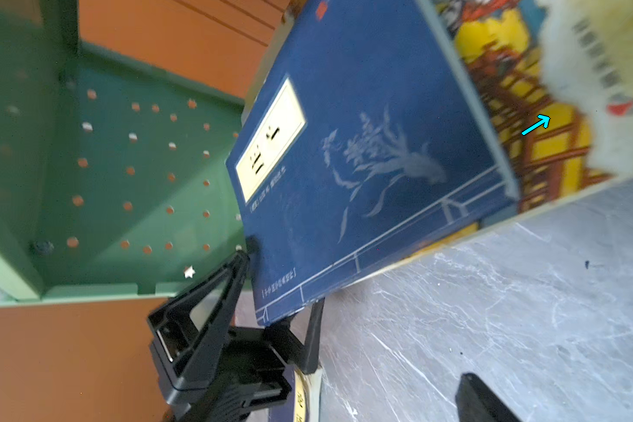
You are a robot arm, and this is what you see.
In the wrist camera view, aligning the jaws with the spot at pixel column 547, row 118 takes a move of 2 inches right and 3 inches up.
